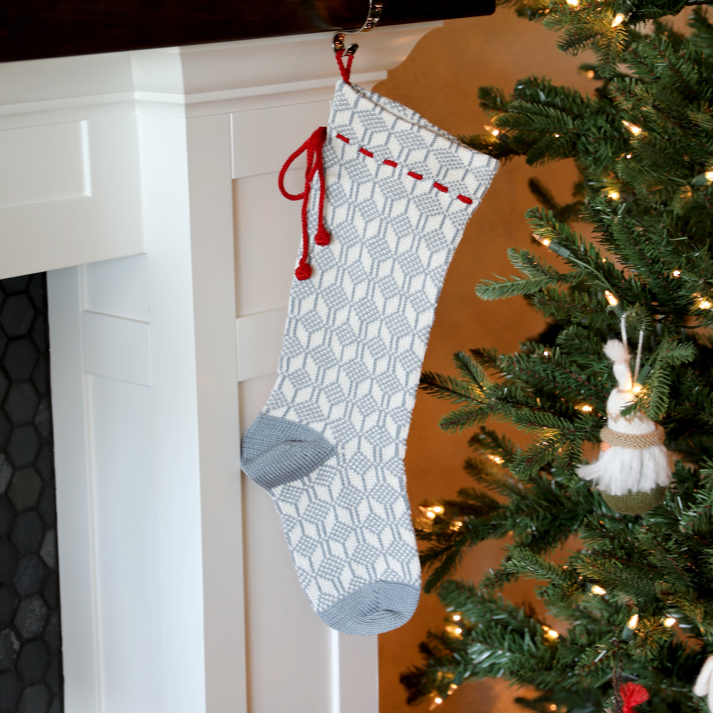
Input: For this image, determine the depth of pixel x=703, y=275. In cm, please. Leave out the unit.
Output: 126
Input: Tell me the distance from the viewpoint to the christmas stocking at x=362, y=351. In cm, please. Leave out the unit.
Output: 130
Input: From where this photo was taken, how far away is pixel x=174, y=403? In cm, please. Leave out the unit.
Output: 126
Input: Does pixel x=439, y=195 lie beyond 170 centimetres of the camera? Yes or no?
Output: no
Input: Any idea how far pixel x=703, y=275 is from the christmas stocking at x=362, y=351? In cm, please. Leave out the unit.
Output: 35
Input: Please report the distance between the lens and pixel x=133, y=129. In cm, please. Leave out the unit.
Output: 122
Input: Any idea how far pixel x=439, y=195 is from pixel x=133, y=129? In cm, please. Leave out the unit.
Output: 30
